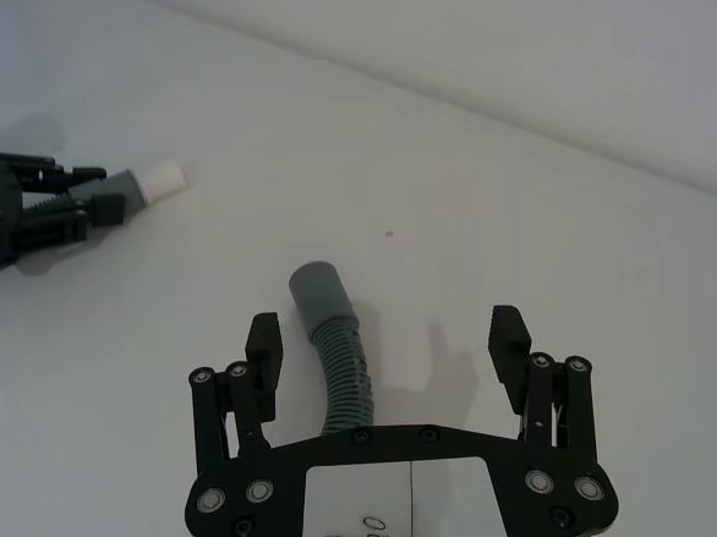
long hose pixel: <344, 379>
